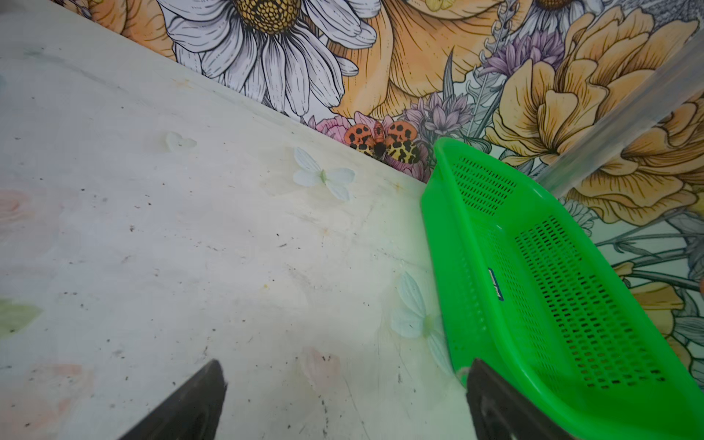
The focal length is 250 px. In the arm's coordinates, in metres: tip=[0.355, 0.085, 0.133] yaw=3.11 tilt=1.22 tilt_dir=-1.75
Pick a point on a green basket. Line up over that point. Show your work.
Green basket: pixel (541, 310)
Spot straight below the gripper: (279, 418)
Gap right in the picture: about 0.377 m
Gap up in the picture: about 0.137 m
Picture right, in the arm's axes = (cos(yaw), sin(yaw)) = (cos(3.11), sin(3.11)) = (-1.000, 0.032)
Picture up, in the arm's axes = (-sin(yaw), cos(yaw)) = (-0.032, -1.000)
Move = gap right * picture right + gap up * picture up = 0.377 * (-1.000, 0.032) + 0.137 * (-0.032, -1.000) = (-0.381, -0.125) m
Goal = tip + move = (0.355, 0.085) + (-0.381, -0.125) = (-0.026, -0.040) m
Length of the move = sqrt((-0.381)^2 + (-0.125)^2) = 0.401 m
Lined up already (within 0.02 m)? 0.401 >= 0.02, so no
